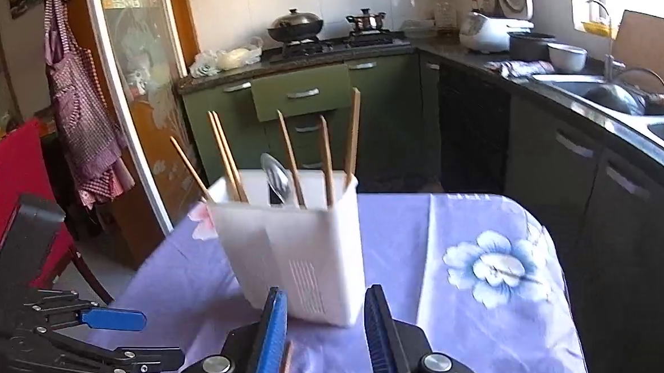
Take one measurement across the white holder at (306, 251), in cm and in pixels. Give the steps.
Real size: about 14.1 cm
Opposite edges: (223, 248), (361, 248)
Size in the image = 361 - 223 = 138 px
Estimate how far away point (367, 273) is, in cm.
43.3
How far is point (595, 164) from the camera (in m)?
0.578
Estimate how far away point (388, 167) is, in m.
2.009
